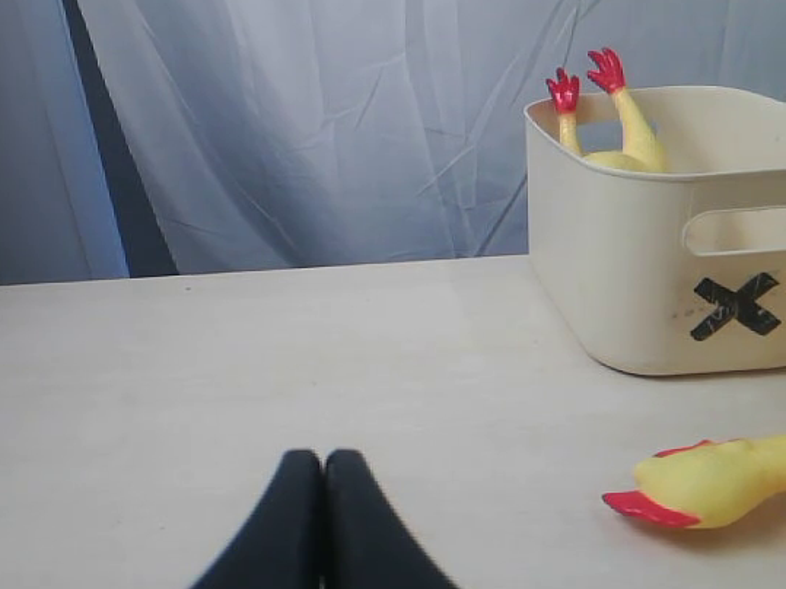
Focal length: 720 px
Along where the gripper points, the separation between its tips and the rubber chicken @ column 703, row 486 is 205 mm.
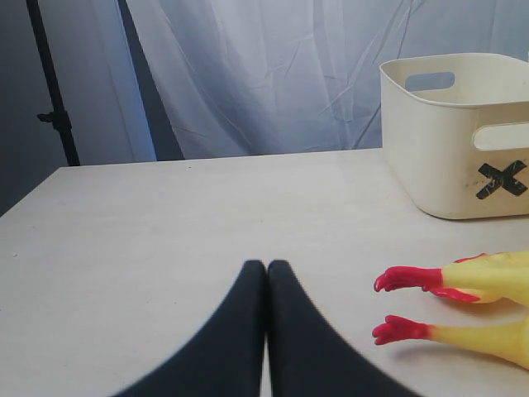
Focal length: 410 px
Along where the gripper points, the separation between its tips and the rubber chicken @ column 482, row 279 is 205 mm.
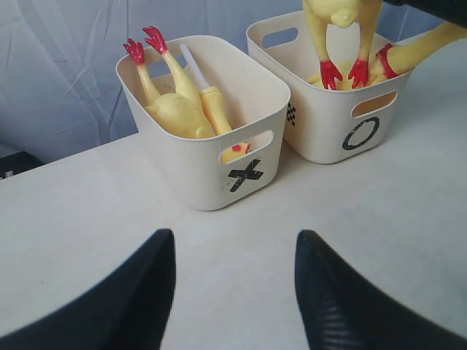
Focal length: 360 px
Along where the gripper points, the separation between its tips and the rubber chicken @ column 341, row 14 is 330 mm.
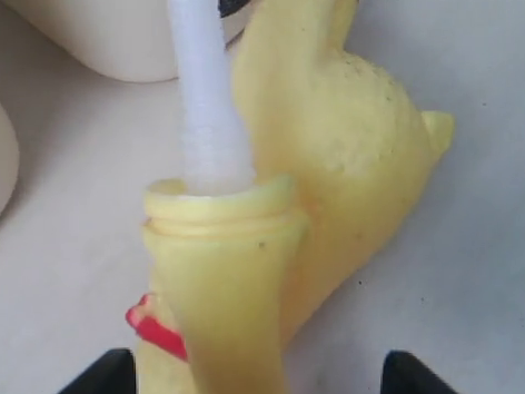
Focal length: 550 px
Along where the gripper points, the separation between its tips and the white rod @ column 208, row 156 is 27 mm.
